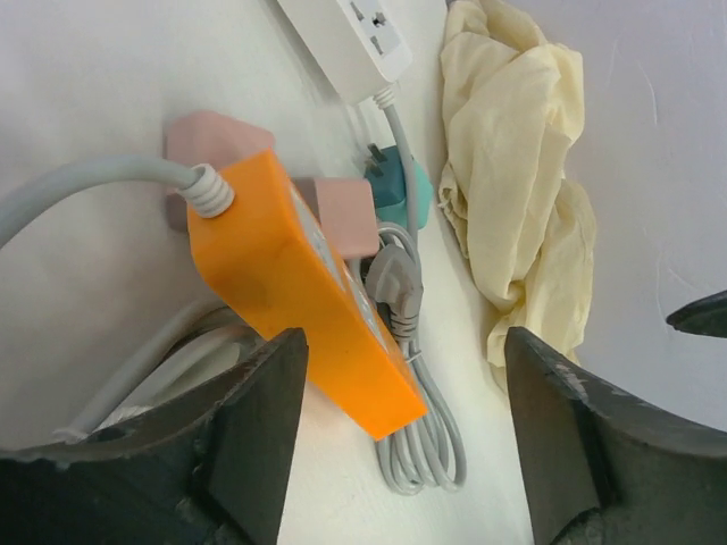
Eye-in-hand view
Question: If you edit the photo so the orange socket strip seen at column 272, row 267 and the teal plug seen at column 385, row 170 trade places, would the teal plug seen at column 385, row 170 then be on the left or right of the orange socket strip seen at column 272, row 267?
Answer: left

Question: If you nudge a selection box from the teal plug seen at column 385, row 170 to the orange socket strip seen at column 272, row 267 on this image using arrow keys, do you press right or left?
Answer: left

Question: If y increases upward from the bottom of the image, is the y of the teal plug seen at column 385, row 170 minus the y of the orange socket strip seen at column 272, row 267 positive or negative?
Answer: positive

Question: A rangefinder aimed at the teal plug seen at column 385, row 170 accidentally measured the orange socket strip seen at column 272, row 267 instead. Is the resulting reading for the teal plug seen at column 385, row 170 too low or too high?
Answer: too low

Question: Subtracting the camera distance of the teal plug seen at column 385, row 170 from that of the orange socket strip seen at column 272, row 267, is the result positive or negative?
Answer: negative

